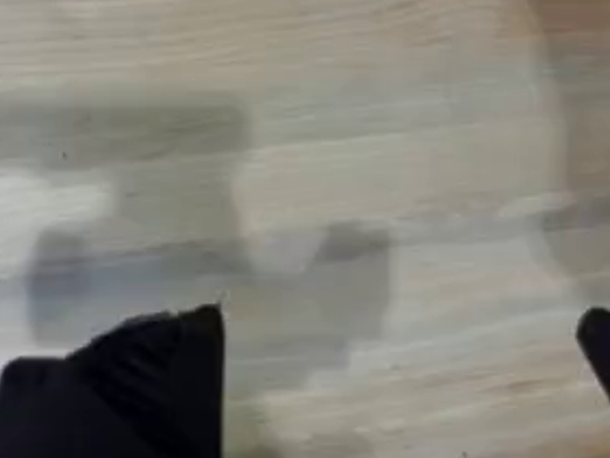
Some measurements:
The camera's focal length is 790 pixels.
### Camera-to-spot at pixel column 378, row 424 range?
a) 32cm
b) 68cm
c) 22cm
d) 46cm
d

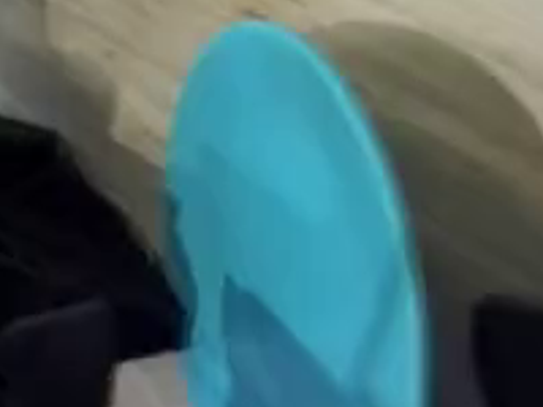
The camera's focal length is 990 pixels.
### Camera-to-spot at pixel column 354, row 316 range?
a) 18cm
b) 37cm
c) 80cm
a

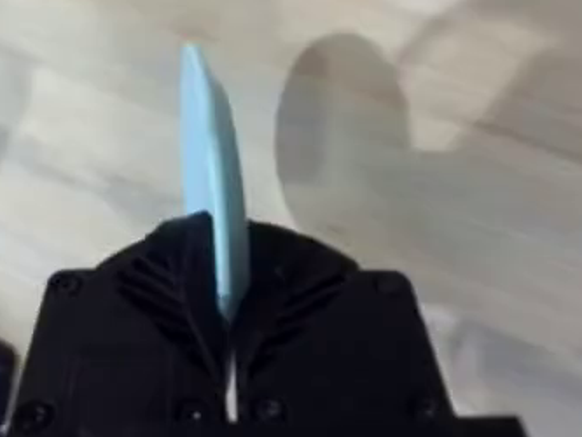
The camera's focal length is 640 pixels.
### Camera-to-spot at pixel column 91, row 327 range?
a) 2cm
b) 4cm
c) 14cm
d) 7cm
c

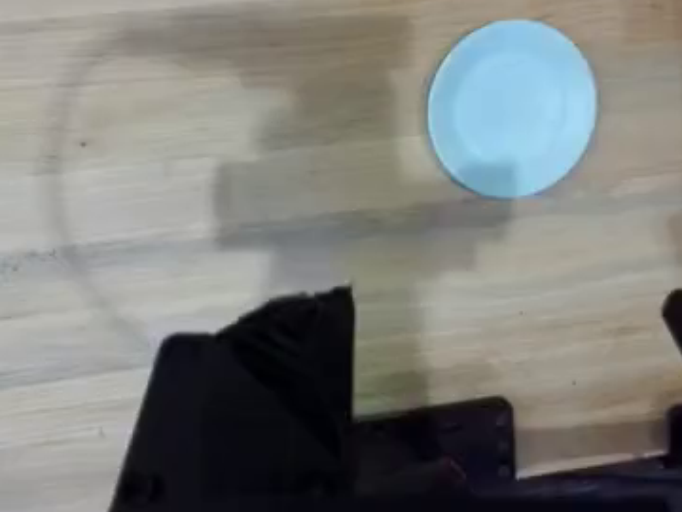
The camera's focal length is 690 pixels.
### Camera-to-plate at column 512, row 105 range?
a) 46cm
b) 68cm
a

